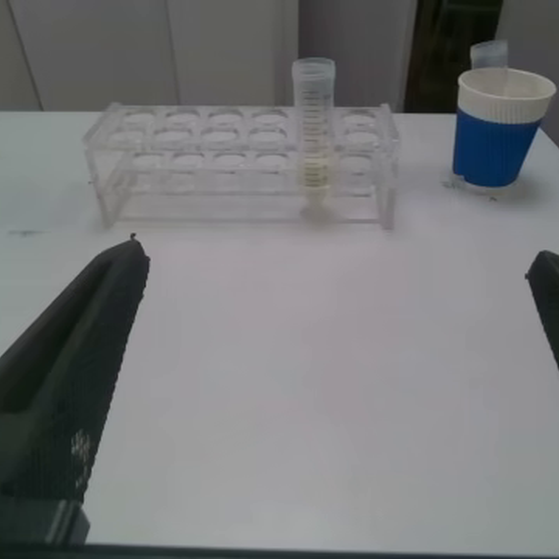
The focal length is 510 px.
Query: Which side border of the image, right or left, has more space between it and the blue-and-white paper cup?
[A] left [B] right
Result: A
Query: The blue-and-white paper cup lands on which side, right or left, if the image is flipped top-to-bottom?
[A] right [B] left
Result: A
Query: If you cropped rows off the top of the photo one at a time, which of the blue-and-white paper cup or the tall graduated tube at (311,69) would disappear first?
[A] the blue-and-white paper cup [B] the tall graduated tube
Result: B
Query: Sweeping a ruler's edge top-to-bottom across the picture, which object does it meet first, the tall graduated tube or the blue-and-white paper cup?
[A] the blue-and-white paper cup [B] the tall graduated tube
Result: B
